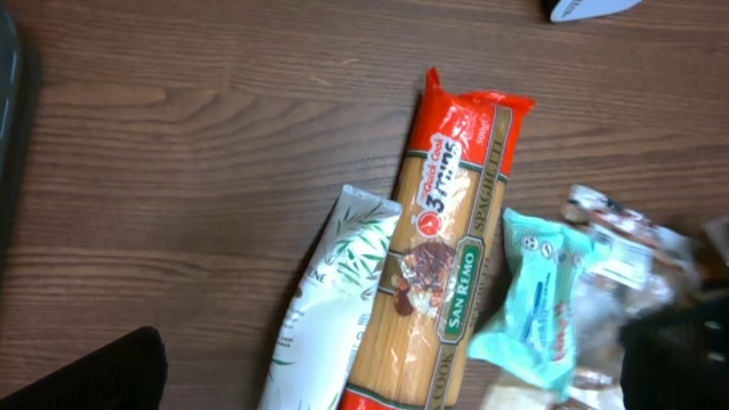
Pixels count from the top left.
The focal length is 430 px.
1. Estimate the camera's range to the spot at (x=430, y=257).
Approx. 12.4 in.
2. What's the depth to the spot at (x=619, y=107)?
Approx. 14.6 in.
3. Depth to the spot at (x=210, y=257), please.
Approx. 13.1 in.
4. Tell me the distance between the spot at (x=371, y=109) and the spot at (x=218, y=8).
Approx. 5.6 in.
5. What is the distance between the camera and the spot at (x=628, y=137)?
Approx. 14.6 in.
